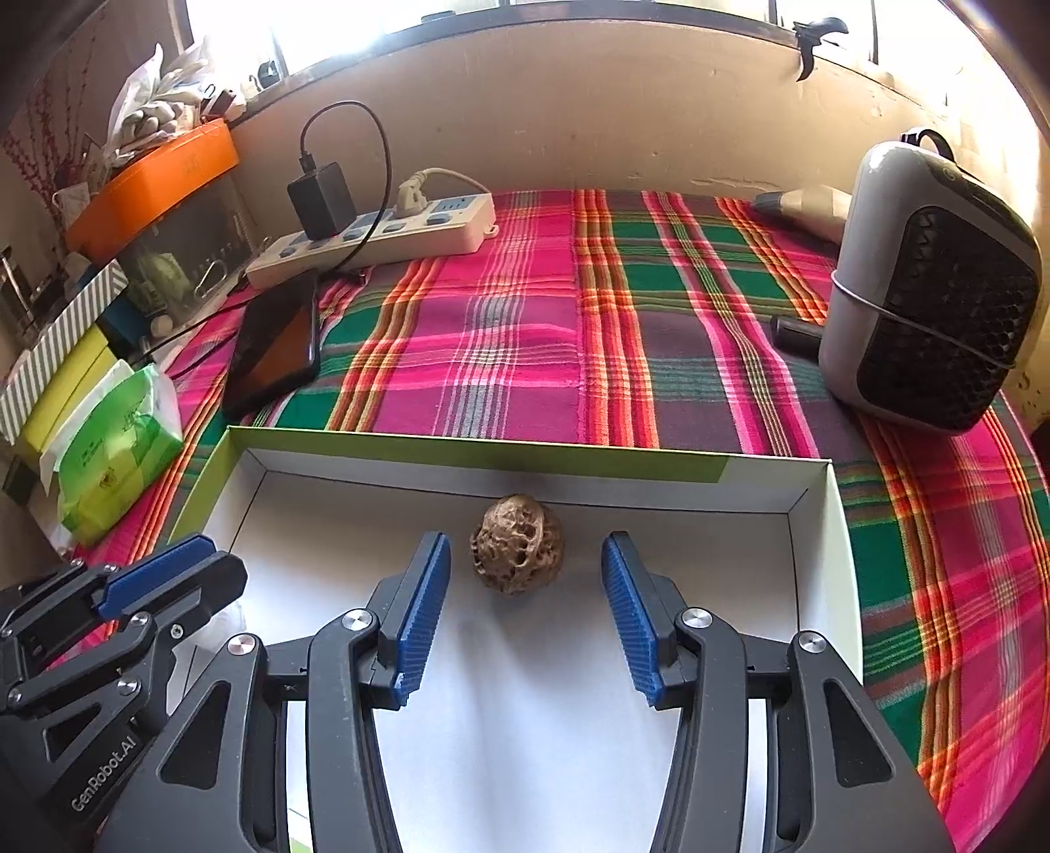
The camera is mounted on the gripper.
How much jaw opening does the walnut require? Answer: 27 mm
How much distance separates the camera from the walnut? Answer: 113 mm
